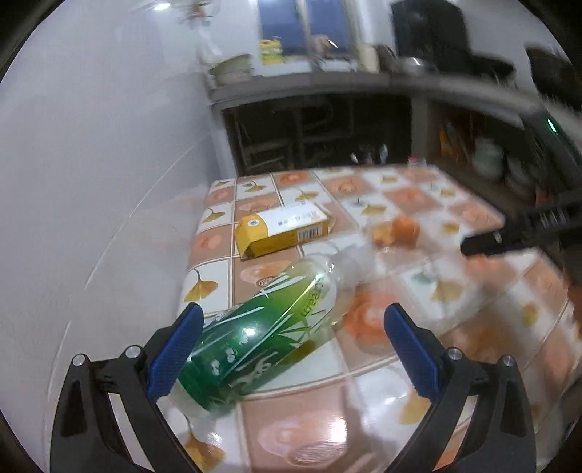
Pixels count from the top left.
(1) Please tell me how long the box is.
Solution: roughly 13.9 centimeters
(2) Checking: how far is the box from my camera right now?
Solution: roughly 30.2 centimeters
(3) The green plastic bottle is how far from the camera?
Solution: roughly 14.1 centimeters
